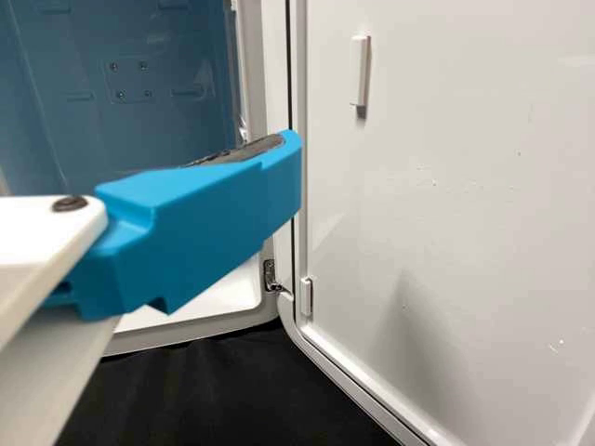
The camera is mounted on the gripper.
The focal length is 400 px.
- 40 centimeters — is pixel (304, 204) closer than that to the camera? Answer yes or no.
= Yes.
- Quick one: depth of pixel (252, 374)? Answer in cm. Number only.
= 34.4
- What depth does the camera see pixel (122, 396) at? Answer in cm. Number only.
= 33.1
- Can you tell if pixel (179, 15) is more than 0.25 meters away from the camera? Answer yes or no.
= Yes.
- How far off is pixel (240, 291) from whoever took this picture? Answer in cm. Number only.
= 39.3
